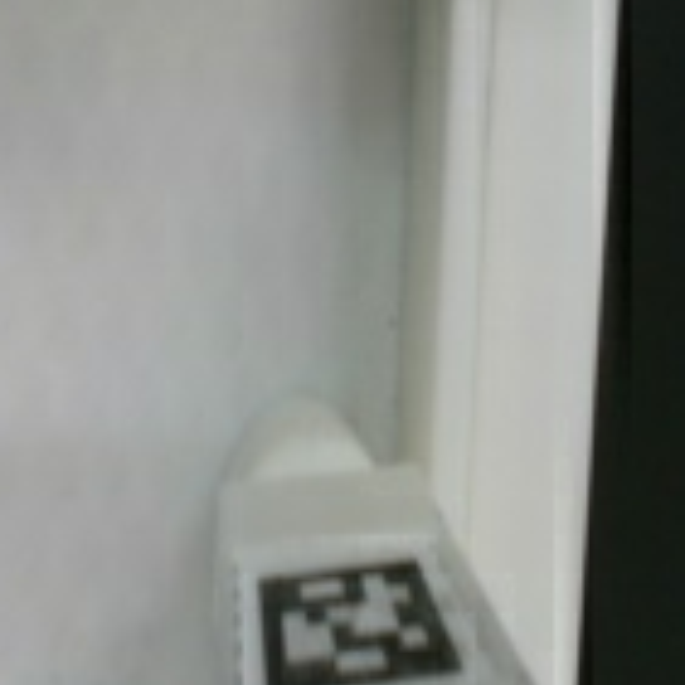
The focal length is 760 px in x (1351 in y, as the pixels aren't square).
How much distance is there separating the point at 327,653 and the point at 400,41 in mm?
88

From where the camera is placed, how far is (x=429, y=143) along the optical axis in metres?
0.13

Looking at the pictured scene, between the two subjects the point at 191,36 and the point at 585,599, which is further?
the point at 585,599

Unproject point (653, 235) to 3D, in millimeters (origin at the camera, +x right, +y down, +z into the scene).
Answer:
(63, -12, 159)

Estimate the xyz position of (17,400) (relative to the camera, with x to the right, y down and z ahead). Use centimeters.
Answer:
(-6.0, 0.6, 14.0)

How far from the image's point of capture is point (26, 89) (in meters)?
0.14

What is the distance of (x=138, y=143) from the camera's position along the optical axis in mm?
140

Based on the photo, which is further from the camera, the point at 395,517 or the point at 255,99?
the point at 255,99

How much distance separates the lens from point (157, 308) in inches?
5.62

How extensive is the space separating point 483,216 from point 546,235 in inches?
0.42

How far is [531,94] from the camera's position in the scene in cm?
12.4

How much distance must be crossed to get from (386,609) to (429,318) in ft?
0.18

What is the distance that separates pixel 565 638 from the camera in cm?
13.2

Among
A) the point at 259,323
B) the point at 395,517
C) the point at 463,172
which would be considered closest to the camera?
the point at 395,517

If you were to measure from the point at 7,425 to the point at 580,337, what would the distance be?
0.10m

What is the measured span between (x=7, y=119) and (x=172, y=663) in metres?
0.06

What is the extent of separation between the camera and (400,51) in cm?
14.6

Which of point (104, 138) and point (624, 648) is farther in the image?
point (624, 648)

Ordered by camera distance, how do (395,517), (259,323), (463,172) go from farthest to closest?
(259,323) → (463,172) → (395,517)

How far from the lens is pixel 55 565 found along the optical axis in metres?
0.14

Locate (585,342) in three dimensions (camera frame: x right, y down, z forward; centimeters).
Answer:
(4.0, 0.0, 12.8)

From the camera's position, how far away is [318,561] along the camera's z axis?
85mm

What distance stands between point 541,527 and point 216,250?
0.07m
